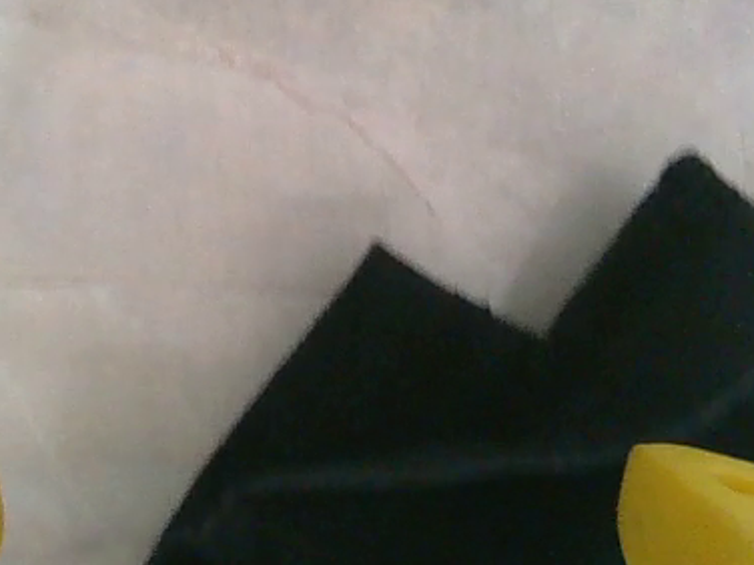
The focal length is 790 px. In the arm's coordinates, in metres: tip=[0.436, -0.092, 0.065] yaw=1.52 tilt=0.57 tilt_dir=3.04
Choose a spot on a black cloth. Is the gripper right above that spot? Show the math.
Black cloth: at (406, 503)
Where the gripper would land: (301, 435)
Gap right in the picture ≈ 0.016 m
Gap up in the picture ≈ -0.010 m
Picture right, in the arm's axes = (cos(yaw), sin(yaw)) = (cos(1.52), sin(1.52)) = (0.051, 0.999)
Picture up, in the arm's axes = (-sin(yaw), cos(yaw)) = (-0.999, 0.051)
Move = gap right * picture right + gap up * picture up = 0.016 * (0.051, 0.999) + (-0.010) * (-0.999, 0.051) = (0.011, 0.015) m
Target = tip + move = (0.436, -0.092) + (0.011, 0.015) = (0.447, -0.077) m
Length of the move = sqrt(0.011^2 + 0.015^2) = 0.019 m
Lined up (within 0.02 m)? 0.019 < 0.02, so yes
